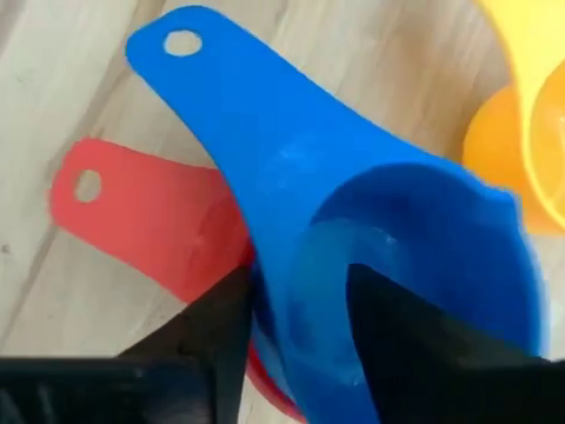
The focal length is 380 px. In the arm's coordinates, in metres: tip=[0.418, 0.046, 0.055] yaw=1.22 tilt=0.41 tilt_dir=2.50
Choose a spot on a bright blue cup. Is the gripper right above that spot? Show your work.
Bright blue cup: at (351, 199)
Going straight down, the gripper lands at: (269, 263)
Gap right in the picture ≈ 0.016 m
Gap up in the picture ≈ 0.023 m
Picture right, in the arm's axes = (cos(yaw), sin(yaw)) = (cos(1.22), sin(1.22)) = (0.344, 0.939)
Picture up, in the arm's axes = (-sin(yaw), cos(yaw)) = (-0.939, 0.344)
Move = gap right × picture right + gap up × picture up = 0.016 × (0.344, 0.939) + 0.023 × (-0.939, 0.344) = (-0.016, 0.023) m
New position = tip + move = (0.418, 0.046) + (-0.016, 0.023) = (0.402, 0.069) m
Length of the move = √((-0.016)² + 0.023²) = 0.028 m
Lined up (within 0.02 m)? 0.028 ≥ 0.02, so no
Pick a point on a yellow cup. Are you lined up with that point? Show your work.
Yellow cup: at (550, 137)
Going straight down, the gripper lands at: (269, 263)
Gap right in the picture ≈ 0.134 m
Gap up in the picture ≈ 0.059 m
Picture right, in the arm's axes = (cos(yaw), sin(yaw)) = (cos(1.22), sin(1.22)) = (0.344, 0.939)
Picture up, in the arm's axes = (-sin(yaw), cos(yaw)) = (-0.939, 0.344)
Move = gap right × picture right + gap up × picture up = 0.134 × (0.344, 0.939) + 0.059 × (-0.939, 0.344) = (-0.009, 0.146) m
New position = tip + move = (0.418, 0.046) + (-0.009, 0.146) = (0.409, 0.192) m
Length of the move = √((-0.009)² + 0.146²) = 0.146 m
Lined up (within 0.02 m)? 0.146 ≥ 0.02, so no
